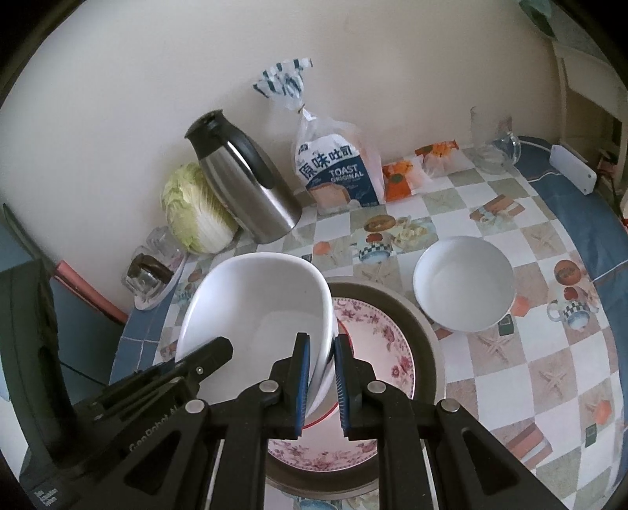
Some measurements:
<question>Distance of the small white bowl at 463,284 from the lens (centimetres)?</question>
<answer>The depth is 23.9 cm.</answer>
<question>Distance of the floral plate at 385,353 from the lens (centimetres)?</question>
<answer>It's 22.4 cm away.</answer>
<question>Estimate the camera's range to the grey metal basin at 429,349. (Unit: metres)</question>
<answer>0.189 m or so.</answer>
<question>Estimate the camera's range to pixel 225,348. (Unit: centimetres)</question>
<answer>Estimated at 15.3 cm.</answer>
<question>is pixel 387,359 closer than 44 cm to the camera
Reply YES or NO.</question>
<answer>YES.</answer>
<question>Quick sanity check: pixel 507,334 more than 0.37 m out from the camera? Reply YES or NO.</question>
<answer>NO.</answer>
